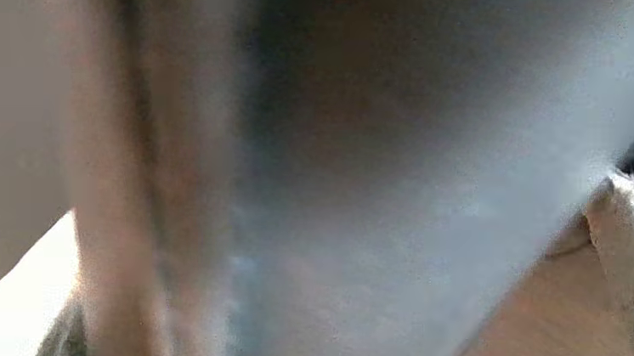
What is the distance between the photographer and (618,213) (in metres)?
0.108

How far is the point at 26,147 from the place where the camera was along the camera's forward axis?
234 mm

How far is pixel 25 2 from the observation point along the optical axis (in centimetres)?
30.6

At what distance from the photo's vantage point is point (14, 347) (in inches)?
2.93

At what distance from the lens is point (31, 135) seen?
0.787 feet

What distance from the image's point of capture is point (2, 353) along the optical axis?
7.4 centimetres

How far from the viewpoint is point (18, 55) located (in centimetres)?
27.5
